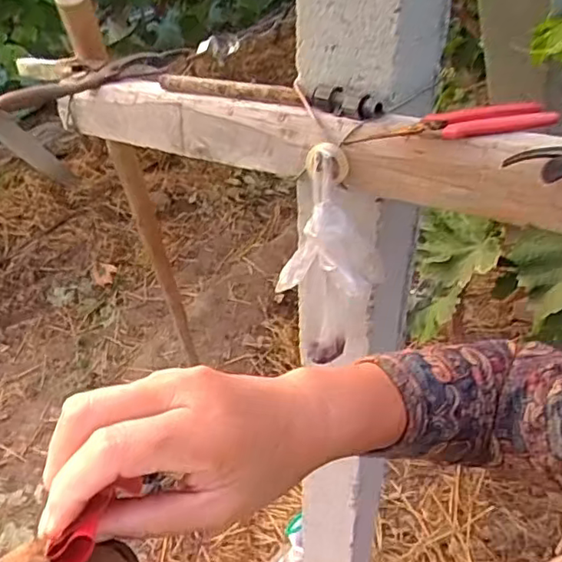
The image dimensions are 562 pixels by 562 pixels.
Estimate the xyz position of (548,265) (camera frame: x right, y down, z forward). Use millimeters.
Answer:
(421, -25, 968)

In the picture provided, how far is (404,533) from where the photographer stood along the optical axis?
1.616 metres

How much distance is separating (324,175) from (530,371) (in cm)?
24.6

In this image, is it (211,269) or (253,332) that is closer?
(253,332)

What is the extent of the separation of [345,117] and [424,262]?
0.702 m

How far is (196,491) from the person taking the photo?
0.263 m

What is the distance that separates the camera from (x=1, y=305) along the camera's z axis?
8.879 ft

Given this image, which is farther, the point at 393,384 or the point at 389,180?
the point at 389,180

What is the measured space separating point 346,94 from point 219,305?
7.026ft

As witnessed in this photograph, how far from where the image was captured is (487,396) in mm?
408

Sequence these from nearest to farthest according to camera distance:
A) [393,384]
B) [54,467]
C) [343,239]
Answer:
[54,467] < [393,384] < [343,239]

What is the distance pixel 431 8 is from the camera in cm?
55.6

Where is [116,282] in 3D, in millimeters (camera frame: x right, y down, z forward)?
(-747, 6, 2761)

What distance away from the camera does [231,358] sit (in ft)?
7.510

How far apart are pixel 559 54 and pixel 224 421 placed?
59.9cm

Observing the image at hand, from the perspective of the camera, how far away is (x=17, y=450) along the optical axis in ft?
6.646

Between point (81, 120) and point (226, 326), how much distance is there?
70.73 inches

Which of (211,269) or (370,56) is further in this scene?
(211,269)

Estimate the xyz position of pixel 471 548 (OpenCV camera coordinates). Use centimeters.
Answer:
(49.9, 70.3, 159.5)

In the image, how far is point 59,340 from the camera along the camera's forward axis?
2.476 m

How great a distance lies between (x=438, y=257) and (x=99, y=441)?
1050mm

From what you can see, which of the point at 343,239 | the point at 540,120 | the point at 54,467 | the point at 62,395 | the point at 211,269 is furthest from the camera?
the point at 211,269

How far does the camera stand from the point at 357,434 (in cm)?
32.9
